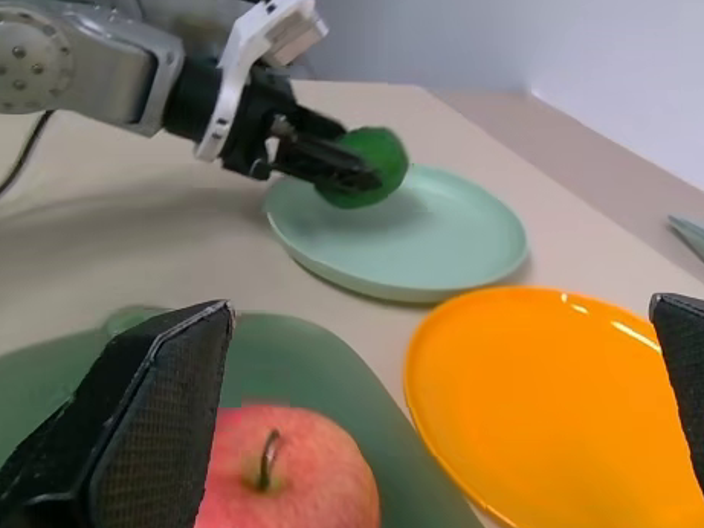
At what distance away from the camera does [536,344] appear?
13.98 inches

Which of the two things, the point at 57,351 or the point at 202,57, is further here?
the point at 202,57

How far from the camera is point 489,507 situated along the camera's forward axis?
247mm

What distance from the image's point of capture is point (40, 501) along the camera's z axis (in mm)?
55

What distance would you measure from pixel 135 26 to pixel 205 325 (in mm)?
312

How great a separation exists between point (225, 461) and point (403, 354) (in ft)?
0.552

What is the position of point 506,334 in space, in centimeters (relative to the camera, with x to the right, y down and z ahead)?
(9.3, 4.3, 35.8)

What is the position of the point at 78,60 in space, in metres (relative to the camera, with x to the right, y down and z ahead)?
(-0.141, -0.106, 0.321)

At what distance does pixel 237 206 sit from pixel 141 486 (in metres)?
0.396

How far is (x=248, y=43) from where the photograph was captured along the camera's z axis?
0.356 m

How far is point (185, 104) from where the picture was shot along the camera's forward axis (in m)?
0.361

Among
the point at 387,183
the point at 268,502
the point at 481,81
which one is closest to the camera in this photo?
the point at 268,502

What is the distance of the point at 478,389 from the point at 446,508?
3.13 inches

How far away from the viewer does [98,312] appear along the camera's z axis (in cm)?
33.0

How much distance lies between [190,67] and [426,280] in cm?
19.5

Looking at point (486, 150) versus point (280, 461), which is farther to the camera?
point (486, 150)

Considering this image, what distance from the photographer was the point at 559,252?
1.529 ft

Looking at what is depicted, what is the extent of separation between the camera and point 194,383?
0.083m

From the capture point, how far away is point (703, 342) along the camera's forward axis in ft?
0.269

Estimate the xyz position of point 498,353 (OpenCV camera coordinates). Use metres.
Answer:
(0.085, 0.052, 0.344)

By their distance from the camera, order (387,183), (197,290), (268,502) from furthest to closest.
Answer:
(387,183)
(197,290)
(268,502)

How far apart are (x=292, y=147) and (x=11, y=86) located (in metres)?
0.156

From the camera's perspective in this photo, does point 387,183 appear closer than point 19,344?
No
